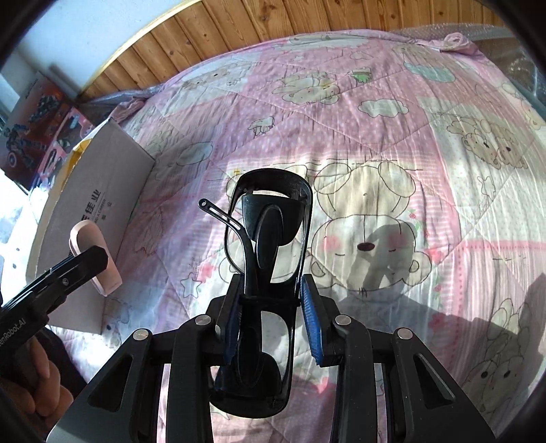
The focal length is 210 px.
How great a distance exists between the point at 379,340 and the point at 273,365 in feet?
0.186

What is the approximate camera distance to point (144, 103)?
1.708 feet

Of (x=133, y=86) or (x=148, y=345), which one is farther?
(x=133, y=86)

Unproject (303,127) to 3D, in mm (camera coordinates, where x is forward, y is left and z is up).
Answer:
(232, -40, 119)

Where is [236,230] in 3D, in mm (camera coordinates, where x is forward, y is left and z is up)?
(115, 19, -3)

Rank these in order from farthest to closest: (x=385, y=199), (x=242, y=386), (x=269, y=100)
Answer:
(x=269, y=100)
(x=385, y=199)
(x=242, y=386)

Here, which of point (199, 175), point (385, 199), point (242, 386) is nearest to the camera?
point (242, 386)

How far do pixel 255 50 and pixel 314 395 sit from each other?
64.3 centimetres

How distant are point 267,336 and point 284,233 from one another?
0.306 feet

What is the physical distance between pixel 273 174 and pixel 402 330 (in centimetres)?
10.7

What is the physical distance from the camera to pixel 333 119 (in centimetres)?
22.4

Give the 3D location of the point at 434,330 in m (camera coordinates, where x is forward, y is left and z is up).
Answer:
(0.110, -0.127, -0.081)

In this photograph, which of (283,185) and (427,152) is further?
(427,152)

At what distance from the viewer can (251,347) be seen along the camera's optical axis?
0.300 ft

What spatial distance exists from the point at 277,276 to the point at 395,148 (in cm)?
17.7

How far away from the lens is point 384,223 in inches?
6.26

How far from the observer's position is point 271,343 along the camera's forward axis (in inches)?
5.86

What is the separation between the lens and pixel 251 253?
0.359 ft

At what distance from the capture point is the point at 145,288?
21.2cm

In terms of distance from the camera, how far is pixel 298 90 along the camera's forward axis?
0.272 meters

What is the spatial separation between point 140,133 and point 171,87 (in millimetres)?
207

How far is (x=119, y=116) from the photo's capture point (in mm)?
479

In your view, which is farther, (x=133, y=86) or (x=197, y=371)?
(x=133, y=86)
